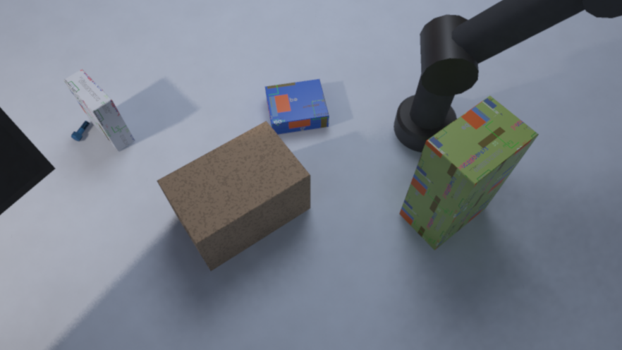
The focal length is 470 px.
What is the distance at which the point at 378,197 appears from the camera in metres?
0.614

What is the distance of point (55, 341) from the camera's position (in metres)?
0.522

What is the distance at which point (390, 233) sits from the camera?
58.9cm

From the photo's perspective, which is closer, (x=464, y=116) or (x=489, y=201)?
(x=464, y=116)

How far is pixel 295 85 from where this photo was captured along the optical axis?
0.676 metres

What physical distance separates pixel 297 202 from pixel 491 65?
39.8 centimetres

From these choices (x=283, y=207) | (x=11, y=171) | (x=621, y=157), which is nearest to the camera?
(x=11, y=171)

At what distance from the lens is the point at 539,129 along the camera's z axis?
0.670m

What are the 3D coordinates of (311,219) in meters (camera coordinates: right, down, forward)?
(0.000, 0.056, 0.599)

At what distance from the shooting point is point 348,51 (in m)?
0.747

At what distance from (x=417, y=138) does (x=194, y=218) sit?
0.306 m

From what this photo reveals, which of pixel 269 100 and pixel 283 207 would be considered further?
pixel 269 100

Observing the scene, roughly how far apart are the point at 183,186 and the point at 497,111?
1.130 ft

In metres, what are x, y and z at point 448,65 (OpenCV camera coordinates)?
(0.150, -0.119, 0.509)

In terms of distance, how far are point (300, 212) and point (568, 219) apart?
0.342 meters

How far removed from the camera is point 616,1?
0.423 m

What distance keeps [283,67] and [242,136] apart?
21.4 centimetres

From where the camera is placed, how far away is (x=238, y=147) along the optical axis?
0.550 m

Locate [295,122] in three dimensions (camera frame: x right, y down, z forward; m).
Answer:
(-0.021, -0.073, 0.648)

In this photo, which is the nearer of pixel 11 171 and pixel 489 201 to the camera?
pixel 11 171

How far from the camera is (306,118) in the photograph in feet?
2.122

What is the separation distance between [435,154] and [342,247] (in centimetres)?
18.2

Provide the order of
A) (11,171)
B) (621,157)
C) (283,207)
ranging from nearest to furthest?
(11,171)
(283,207)
(621,157)
